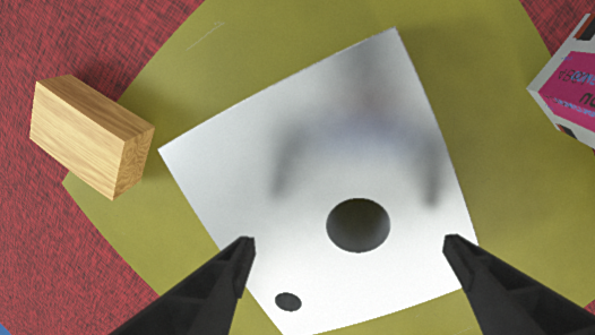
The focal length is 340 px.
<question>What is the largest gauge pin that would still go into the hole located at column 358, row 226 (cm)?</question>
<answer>Roughly 2.9 cm</answer>
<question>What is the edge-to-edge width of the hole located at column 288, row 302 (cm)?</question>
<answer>Roughly 1.5 cm</answer>
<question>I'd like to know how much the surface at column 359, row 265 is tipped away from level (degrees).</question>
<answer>Roughly 0 degrees</answer>
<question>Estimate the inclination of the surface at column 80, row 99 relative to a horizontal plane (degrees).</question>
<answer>Roughly 90 degrees</answer>
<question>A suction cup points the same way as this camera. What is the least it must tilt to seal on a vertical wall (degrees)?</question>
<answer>Roughly 67 degrees</answer>
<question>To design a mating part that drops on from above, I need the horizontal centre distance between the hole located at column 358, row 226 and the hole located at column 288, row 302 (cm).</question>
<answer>Roughly 5.9 cm</answer>
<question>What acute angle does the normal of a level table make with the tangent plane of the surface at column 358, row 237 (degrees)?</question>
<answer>Roughly 0 degrees</answer>
